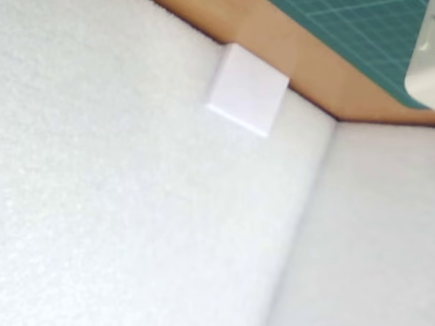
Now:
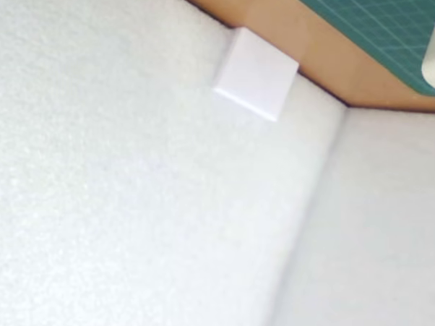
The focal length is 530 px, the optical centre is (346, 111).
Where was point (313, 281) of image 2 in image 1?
[306, 296]
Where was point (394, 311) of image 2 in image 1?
[385, 323]
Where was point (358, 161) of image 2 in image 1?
[348, 176]
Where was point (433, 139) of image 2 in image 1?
[422, 153]
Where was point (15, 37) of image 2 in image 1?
[10, 56]
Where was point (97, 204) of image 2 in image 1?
[90, 220]
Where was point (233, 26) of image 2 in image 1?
[224, 42]
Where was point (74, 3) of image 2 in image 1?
[68, 22]
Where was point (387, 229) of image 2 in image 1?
[378, 242]
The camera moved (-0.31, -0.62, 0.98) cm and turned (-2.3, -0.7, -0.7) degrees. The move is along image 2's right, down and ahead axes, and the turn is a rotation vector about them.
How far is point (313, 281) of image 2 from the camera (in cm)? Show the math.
Same point in image 1: (306, 296)
Lens distortion: small
Without the rotation = (306, 296) rotated by (2.3, 0.7, 0.7) degrees = (311, 272)
Shift in y = 272 - 281 = -9 px, too small to triangulate
Depth ≈ 52.7 cm
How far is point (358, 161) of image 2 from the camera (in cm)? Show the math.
Same point in image 1: (348, 176)
Lens distortion: small
Without the rotation = (348, 176) rotated by (2.3, 0.7, 0.7) degrees = (354, 155)
Shift in y = 155 - 161 = -6 px, too small to triangulate
Depth ≈ 55.4 cm
